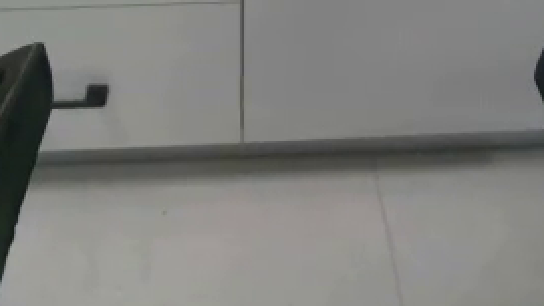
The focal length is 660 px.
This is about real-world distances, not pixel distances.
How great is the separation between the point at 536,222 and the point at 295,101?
1.172 ft

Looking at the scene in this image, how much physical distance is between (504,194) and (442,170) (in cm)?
8.1

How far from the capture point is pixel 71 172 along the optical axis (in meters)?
0.83

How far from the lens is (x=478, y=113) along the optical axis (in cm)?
74.9

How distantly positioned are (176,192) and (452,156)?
0.36 m

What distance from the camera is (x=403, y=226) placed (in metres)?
0.82

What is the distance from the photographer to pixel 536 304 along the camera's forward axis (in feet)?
2.54

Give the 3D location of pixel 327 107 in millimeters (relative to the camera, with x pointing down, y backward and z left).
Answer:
(-51, -714, -57)

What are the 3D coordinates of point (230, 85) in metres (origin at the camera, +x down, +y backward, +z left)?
(-0.070, -0.669, 0.044)

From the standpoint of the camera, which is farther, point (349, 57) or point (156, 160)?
point (156, 160)

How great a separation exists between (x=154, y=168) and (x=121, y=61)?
0.24 meters

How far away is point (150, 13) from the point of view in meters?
0.58

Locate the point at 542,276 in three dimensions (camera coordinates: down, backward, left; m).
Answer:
(0.142, -0.794, -0.313)

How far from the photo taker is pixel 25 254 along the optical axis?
76.8 cm

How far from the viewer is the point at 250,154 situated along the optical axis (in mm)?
852

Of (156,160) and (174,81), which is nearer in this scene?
(174,81)

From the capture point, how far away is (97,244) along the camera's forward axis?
779 millimetres

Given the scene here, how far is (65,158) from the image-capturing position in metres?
0.82

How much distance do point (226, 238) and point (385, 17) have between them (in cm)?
33.5

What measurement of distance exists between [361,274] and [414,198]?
4.95 inches
